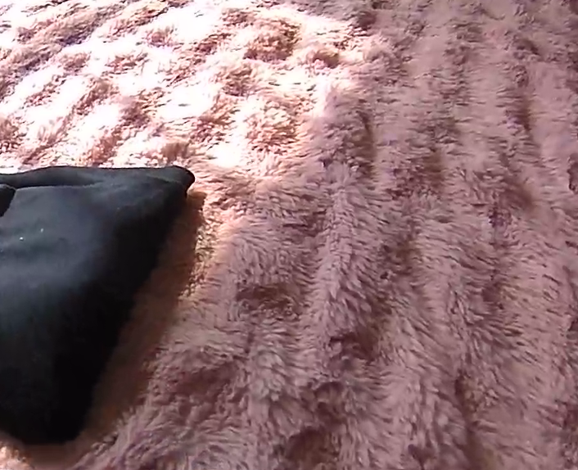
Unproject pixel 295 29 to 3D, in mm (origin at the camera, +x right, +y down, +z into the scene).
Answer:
(16, -232, 671)

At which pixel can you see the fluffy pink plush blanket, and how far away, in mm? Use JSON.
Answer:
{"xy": [428, 216], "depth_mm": 416}

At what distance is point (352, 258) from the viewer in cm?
37.8

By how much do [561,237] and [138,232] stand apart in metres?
0.283

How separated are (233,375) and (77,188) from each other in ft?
0.611

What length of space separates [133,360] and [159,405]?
0.131 ft

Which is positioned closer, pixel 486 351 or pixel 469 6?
pixel 486 351

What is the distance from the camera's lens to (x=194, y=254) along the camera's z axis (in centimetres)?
39.9

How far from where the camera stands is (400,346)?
334 mm

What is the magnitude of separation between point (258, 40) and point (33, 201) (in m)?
0.324

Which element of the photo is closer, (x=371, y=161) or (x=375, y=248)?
(x=375, y=248)

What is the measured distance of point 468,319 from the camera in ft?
1.129

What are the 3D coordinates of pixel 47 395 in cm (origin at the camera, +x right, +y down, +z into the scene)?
(-12.5, 8.3, 29.5)

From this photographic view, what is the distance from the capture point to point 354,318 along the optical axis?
346 millimetres

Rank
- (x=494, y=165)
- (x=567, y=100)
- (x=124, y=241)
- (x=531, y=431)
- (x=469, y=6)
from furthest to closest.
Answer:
(x=469, y=6)
(x=567, y=100)
(x=494, y=165)
(x=124, y=241)
(x=531, y=431)

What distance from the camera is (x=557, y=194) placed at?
1.400 feet

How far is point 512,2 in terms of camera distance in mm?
722

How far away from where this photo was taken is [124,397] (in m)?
0.318
